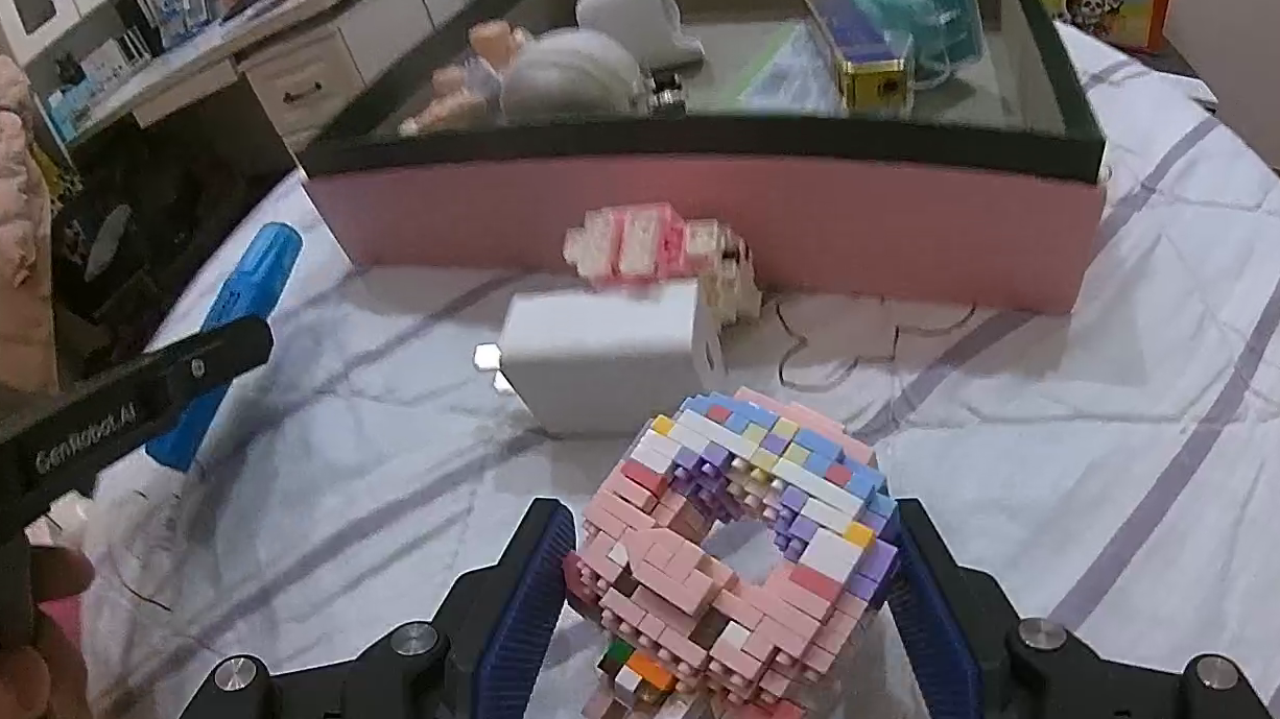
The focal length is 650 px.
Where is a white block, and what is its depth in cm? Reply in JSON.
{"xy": [609, 359], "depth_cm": 14.5}
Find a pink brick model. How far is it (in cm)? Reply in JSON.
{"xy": [695, 638], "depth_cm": 9.0}
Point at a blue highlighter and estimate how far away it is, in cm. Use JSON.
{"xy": [261, 274], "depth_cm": 18.5}
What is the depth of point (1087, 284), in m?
0.17
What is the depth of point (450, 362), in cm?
19.3
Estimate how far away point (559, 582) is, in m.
0.10
